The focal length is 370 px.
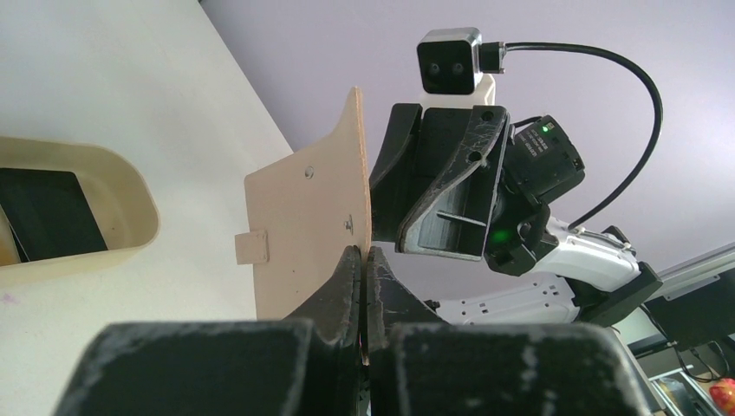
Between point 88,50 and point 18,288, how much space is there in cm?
30.2

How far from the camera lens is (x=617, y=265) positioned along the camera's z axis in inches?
17.62

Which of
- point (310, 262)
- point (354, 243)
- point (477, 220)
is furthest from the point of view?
point (477, 220)

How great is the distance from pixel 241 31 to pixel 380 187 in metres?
0.716

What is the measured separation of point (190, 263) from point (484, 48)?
35.3cm

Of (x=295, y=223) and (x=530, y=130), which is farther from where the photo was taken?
(x=530, y=130)

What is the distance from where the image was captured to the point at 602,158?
726mm

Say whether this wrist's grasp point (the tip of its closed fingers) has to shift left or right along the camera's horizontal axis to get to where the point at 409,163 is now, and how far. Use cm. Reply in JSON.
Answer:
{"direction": "right", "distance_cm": 2.9}

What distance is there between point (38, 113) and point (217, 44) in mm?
460

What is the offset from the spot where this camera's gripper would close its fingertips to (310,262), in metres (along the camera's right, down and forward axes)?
(-0.027, 0.008, 0.034)

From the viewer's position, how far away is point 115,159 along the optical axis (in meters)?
0.334

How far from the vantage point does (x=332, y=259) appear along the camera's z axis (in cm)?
16.8

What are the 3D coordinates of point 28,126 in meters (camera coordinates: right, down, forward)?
(-0.298, -0.073, 0.323)

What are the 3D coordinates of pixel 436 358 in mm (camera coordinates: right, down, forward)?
(6, 13, 32)

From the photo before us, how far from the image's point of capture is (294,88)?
794 mm

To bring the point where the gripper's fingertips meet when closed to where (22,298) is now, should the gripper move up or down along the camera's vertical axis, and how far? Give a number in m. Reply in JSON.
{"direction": "down", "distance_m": 0.045}

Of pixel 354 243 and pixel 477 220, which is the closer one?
pixel 354 243

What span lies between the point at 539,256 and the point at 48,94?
506 mm

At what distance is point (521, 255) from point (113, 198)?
0.387 m

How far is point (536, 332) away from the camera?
3.4 centimetres

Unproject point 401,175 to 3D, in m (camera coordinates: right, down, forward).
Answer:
(0.022, -0.023, 0.250)

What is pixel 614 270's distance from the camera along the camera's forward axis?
1.479 ft

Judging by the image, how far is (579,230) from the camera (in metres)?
0.448

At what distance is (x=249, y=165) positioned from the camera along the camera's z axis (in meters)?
0.605

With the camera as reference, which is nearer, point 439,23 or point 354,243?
point 354,243

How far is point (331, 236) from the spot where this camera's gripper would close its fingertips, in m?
0.025

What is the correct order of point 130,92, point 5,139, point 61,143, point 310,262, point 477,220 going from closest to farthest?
point 310,262 → point 477,220 → point 5,139 → point 61,143 → point 130,92
